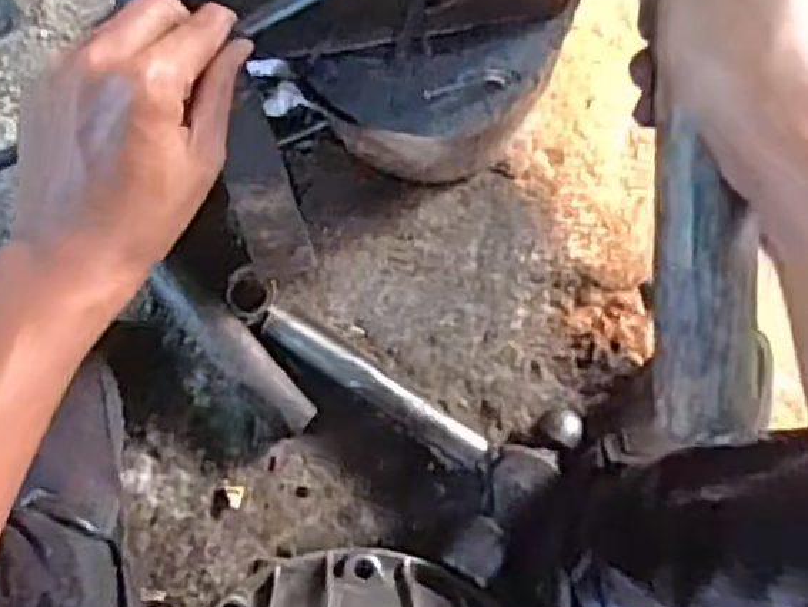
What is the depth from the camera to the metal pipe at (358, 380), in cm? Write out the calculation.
Edge pixels: (228, 281), (485, 470)
Real size parallel to the image plane ≈ 24.3 cm
Size in pixels = √((485 - 228)² + (470 - 281)²) = 319 px
Focal length ≈ 950 px
Depth = focal length · real size / size in pixels = 950 · 24.3 / 319 = 72.4 cm
